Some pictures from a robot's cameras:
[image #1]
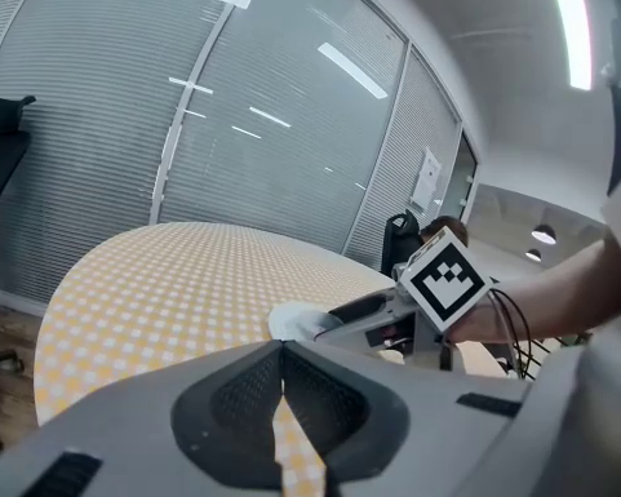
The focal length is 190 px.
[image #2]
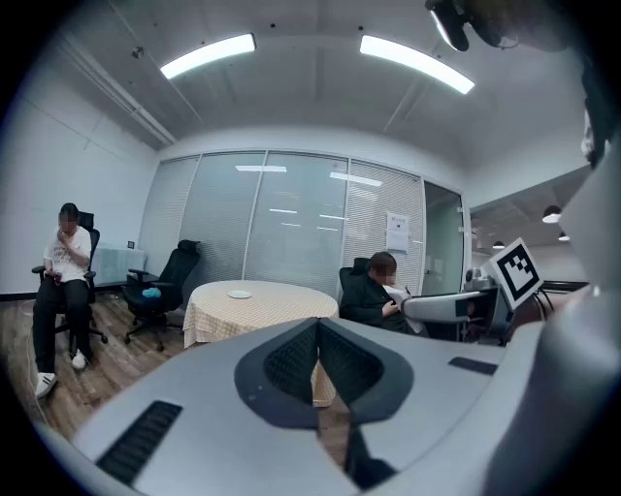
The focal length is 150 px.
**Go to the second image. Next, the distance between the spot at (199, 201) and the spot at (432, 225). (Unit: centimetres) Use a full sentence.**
A straight line from the spot at (199, 201) to the spot at (432, 225) would be 317.7 cm long.

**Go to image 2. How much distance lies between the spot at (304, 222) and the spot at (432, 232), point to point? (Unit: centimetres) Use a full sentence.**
The segment joining the spot at (304, 222) and the spot at (432, 232) has a length of 171.0 cm.

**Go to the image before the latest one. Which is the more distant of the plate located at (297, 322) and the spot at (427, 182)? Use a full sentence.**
Seen from the camera, of the plate located at (297, 322) and the spot at (427, 182) the further one is the spot at (427, 182).

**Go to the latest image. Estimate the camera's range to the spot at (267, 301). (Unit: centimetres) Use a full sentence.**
The spot at (267, 301) sits 85.6 cm from the camera.

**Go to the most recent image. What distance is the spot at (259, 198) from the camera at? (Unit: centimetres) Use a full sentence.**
Looking through the camera, the spot at (259, 198) is about 165.0 cm away.

